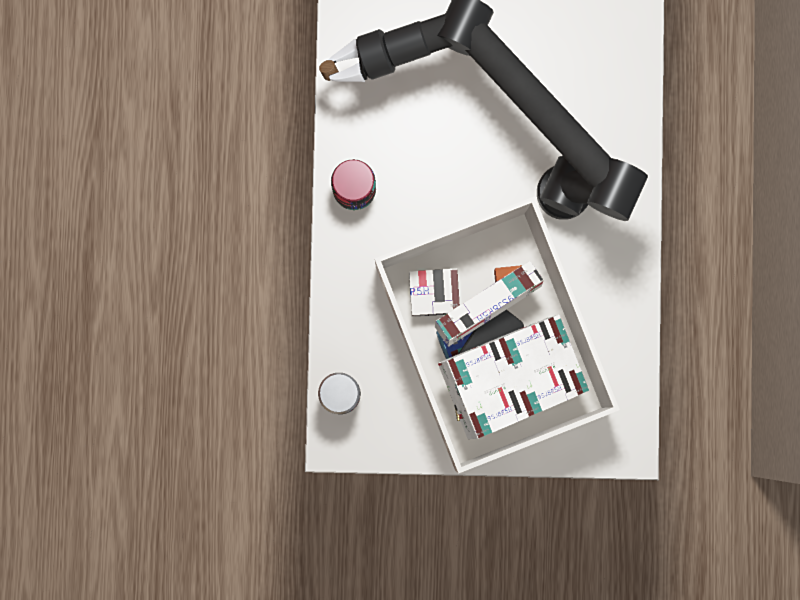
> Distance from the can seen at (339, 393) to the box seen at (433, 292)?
0.8 ft.
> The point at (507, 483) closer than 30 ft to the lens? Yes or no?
Yes.
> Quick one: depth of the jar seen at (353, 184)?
9.7 ft.
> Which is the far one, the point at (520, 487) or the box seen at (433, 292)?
The point at (520, 487).
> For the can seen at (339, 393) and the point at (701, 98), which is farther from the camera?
The point at (701, 98).
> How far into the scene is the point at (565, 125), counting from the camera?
9.2 ft.
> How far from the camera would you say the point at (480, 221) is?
9.5 ft.
